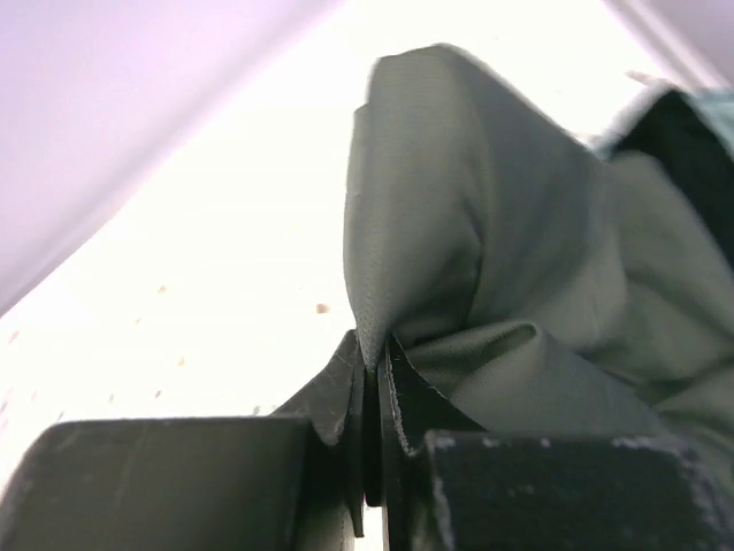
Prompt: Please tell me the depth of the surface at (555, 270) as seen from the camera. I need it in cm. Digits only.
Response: 27.9

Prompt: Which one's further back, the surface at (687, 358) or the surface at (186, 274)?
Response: surface at (186, 274)

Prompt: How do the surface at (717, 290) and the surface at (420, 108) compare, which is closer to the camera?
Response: surface at (420, 108)

